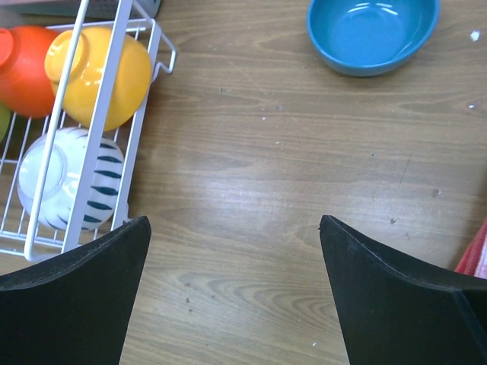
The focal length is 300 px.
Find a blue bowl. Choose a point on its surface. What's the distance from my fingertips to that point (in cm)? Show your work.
Where the fingertips would meet: at (233, 223), depth ≈ 14.9 cm
Blue bowl: at (374, 33), depth ≈ 31.1 cm
Ahead = object depth − fingertip depth = 31.1 − 14.9 = 16.2 cm
Right of the fingertips ≈ 14.1 cm
Down from the fingertips ≈ -17.8 cm
Total distance = √(ahead² + right² + down²) = √(16.2² + 14.1² + (-17.8)²) = 27.9 cm
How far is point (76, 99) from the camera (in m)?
0.285
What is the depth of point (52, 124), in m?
0.226
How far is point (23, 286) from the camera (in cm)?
6.9
